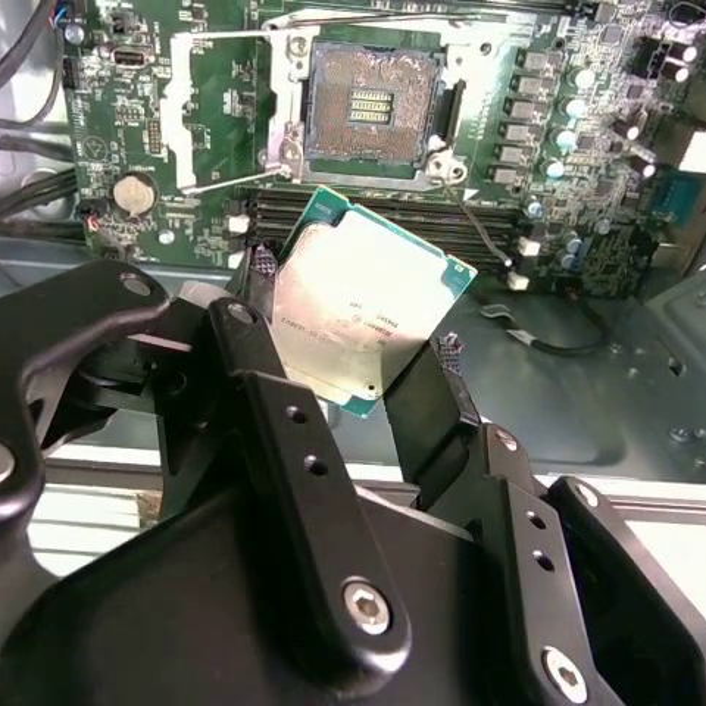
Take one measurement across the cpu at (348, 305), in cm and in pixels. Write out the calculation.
Real size ≈ 4.3 cm
Edge pixels: (280, 267), (421, 346)
Size in the image = √((421 - 280)² + (346 - 267)²) = 162 px
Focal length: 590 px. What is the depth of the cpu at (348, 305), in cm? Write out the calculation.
Distance from the camera = focal length · real size / size in the image = 590 · 4.3 / 162 = 15.7 cm
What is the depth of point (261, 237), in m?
0.305
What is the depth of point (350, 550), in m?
0.069
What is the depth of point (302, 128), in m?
0.273
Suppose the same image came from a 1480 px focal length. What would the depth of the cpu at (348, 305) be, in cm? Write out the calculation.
Distance from the camera = focal length · real size / size in the image = 1480 · 4.3 / 162 = 39.3 cm
